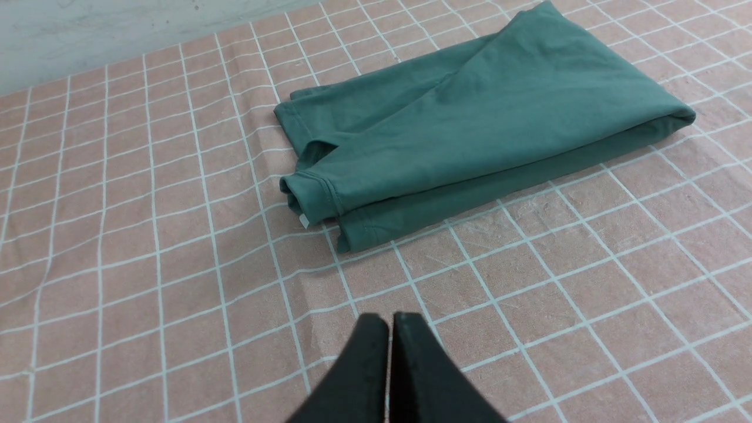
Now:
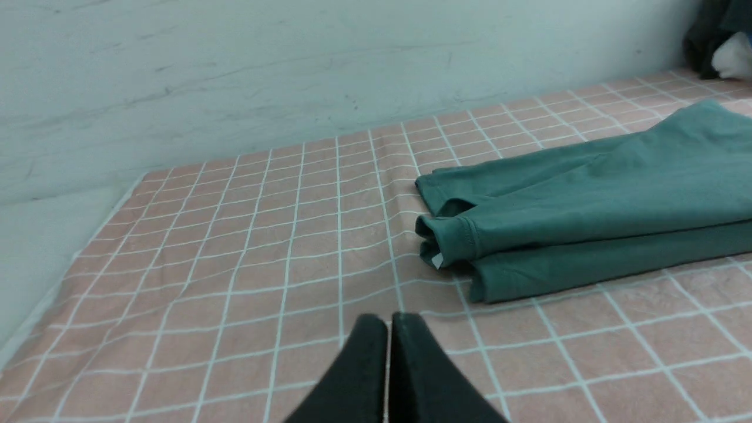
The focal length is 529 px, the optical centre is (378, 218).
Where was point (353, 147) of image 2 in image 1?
[201, 59]
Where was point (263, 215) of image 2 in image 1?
[115, 162]
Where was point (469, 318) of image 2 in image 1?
[338, 270]
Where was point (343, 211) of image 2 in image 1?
[203, 151]
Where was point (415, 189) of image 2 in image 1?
[275, 119]
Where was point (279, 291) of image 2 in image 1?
[152, 259]
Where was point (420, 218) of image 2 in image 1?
[284, 177]
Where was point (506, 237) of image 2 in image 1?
[363, 198]
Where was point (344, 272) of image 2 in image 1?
[216, 229]
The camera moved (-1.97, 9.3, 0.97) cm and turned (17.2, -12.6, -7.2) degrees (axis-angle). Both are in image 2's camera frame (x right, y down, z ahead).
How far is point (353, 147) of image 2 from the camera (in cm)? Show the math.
Same point in image 1: (201, 59)
Lens distortion: small
Corrected for the turn = (201, 59) rotated by (-17.2, 12.6, 7.2) degrees = (338, 214)
Shift in y = 214 - 147 = 67 px
Pixels from centre = 214 - 218 = -4 px
Depth = (focal length * move down - pixels from centre * move ahead) / shift = (529 * 9.3 - (-4) * 0.97) / 67 = (4919.7 - (-3.88)) / 67 = 4923.58 / 67 = 73.5 cm
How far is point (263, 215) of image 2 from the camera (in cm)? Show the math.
Same point in image 1: (115, 162)
Lens distortion: small
Corrected for the turn = (115, 162) rotated by (-17.2, 12.6, 7.2) degrees = (246, 297)
Shift in y = 297 - 215 = 82 px
Pixels from centre = 297 - 218 = 79 px
Depth = (focal length * move down - pixels from centre * move ahead) / shift = (529 * 9.3 - 79 * 0.97) / 82 = (4919.7 - 76.63) / 82 = 4843.07 / 82 = 59.1 cm
